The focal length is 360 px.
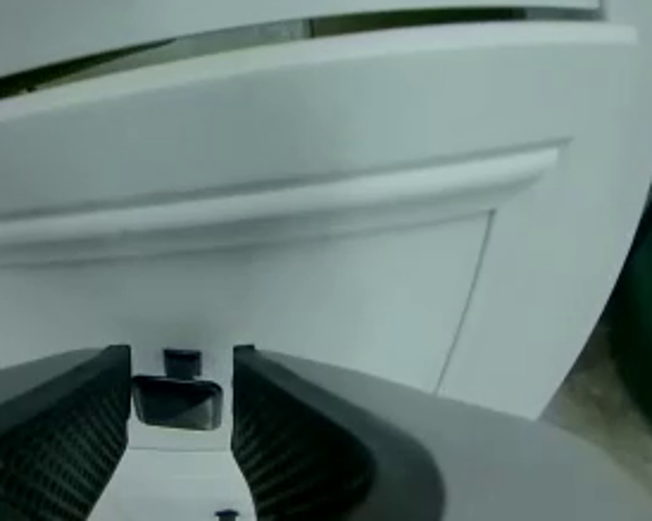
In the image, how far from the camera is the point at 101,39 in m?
0.06

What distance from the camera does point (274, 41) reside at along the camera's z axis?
0.08 m

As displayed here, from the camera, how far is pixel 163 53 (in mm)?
71

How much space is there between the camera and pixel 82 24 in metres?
0.06

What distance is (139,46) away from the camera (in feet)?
0.22

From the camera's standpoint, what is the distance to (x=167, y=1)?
0.202 feet

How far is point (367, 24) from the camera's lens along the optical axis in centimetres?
8.0

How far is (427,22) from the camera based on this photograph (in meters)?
0.08

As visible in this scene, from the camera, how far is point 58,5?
53 millimetres
